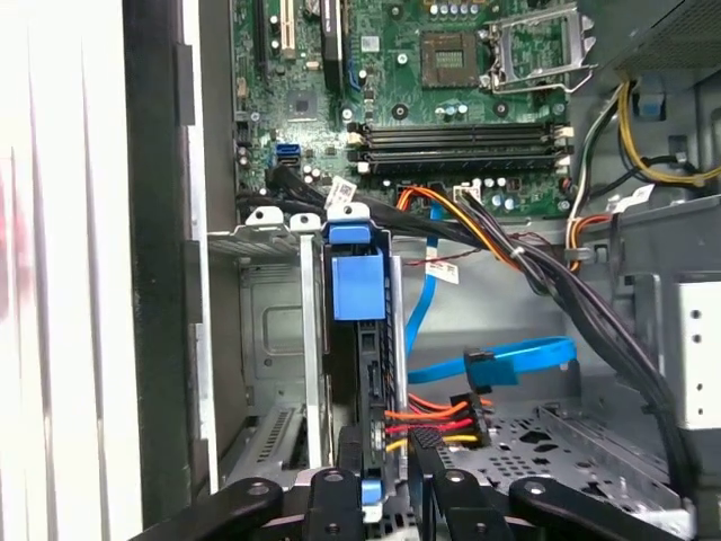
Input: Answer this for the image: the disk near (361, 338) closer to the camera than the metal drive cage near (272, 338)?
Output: yep
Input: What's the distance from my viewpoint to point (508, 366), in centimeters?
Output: About 20.6 cm.
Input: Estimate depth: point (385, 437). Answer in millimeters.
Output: Its depth is about 184 mm.
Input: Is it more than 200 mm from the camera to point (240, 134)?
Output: yep
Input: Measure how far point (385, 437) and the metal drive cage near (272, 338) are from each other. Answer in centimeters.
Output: roughly 17.1 cm
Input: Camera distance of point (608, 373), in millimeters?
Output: Close to 286 mm.
